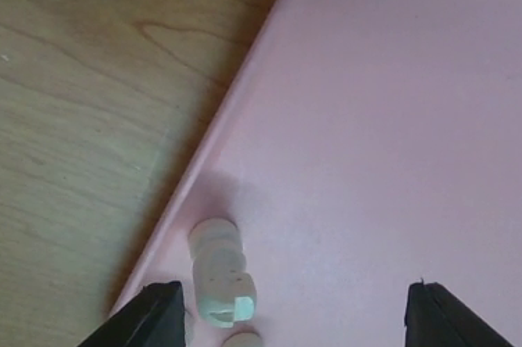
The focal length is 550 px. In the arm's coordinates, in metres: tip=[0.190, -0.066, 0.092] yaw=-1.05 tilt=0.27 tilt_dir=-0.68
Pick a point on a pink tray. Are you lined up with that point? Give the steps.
Pink tray: at (485, 100)
Going straight down, the gripper lands at: (232, 152)
Offset right in the image ≈ 0.085 m
Offset up in the image ≈ 0.010 m
Image right, in the arm's axes = (cos(yaw), sin(yaw)) = (cos(-1.05), sin(-1.05)) = (0.498, -0.867)
Image up, in the arm's axes = (-sin(yaw), cos(yaw)) = (0.867, 0.498)
Move = offset right * image right + offset up * image up = 0.085 * (0.498, -0.867) + 0.010 * (0.867, 0.498) = (0.051, -0.069) m
Target = tip + move = (0.190, -0.066) + (0.051, -0.069) = (0.241, -0.135) m
Distance to move = sqrt(0.051^2 + (-0.069)^2) = 0.086 m
Lined up (within 0.02 m)? 0.086 >= 0.02, so no
